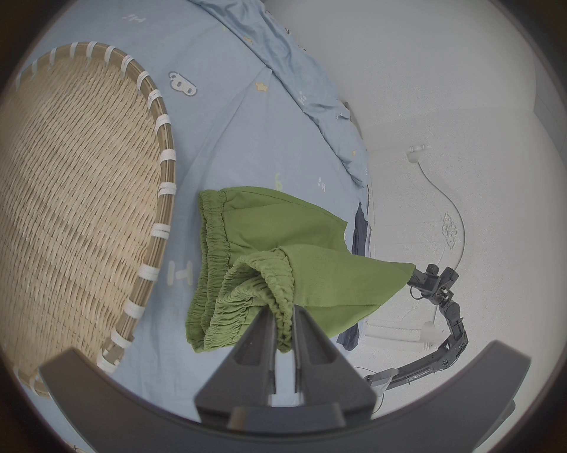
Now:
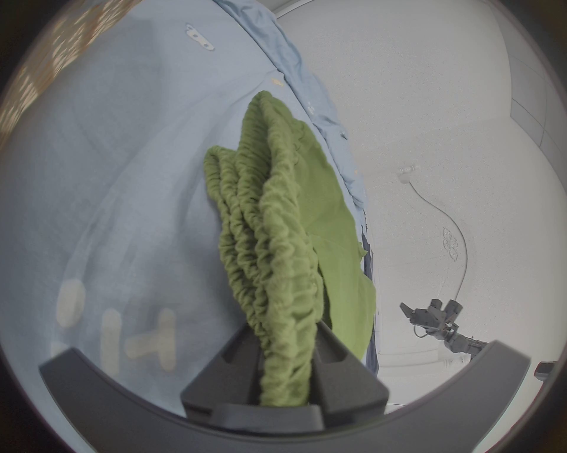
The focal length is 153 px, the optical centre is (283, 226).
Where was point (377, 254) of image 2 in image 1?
[376, 231]
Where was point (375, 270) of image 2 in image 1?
[371, 246]
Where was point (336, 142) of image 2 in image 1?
[332, 126]
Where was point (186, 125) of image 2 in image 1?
[189, 180]
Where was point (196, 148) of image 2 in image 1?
[196, 192]
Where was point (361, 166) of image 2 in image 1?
[372, 140]
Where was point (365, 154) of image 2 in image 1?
[377, 127]
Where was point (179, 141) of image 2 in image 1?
[188, 191]
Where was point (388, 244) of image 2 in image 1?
[387, 222]
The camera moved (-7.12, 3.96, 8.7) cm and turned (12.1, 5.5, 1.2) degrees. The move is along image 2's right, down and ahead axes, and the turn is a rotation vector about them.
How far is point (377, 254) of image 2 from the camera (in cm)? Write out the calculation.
Same point in image 1: (376, 231)
Lens distortion: too large to triangulate
Depth by eye ≈ 92.4 cm
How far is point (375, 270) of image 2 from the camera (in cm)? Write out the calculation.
Same point in image 1: (371, 246)
Lens distortion: too large to triangulate
Depth by eye ≈ 88.6 cm
